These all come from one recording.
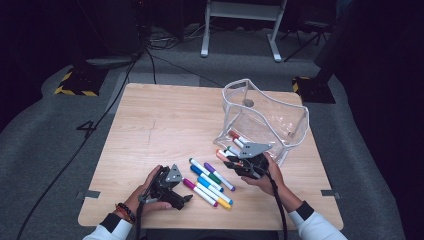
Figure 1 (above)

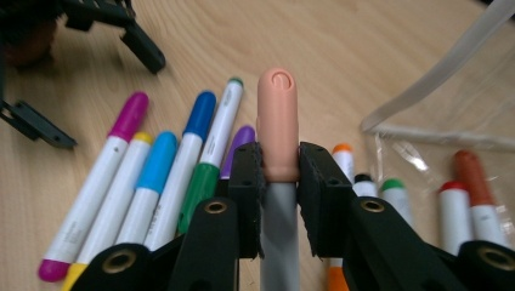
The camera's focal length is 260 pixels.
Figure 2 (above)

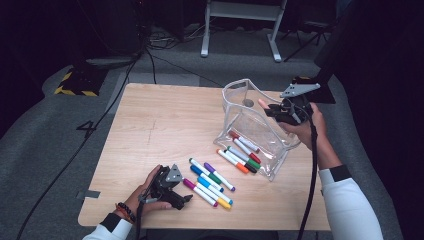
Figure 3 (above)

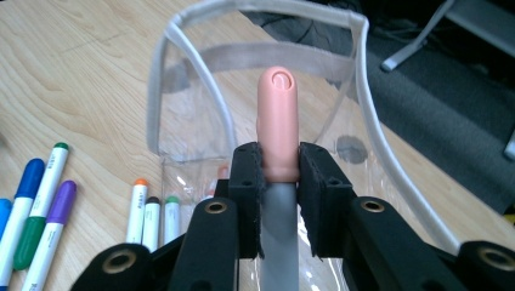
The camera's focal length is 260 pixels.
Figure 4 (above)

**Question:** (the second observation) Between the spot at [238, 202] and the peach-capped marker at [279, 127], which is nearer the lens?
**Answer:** The spot at [238, 202].

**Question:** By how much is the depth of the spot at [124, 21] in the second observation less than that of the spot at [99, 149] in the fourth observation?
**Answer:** 11.1 centimeters.

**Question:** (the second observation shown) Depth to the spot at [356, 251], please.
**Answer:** 6.8 centimeters.

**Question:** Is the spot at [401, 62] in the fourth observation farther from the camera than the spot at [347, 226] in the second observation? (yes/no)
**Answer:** Yes.

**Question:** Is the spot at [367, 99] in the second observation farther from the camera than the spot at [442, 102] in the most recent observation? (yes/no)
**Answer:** No.

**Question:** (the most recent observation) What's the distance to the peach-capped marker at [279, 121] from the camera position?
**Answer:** 10.1 centimeters.

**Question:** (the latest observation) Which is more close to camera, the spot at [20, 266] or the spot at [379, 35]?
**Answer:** The spot at [20, 266].

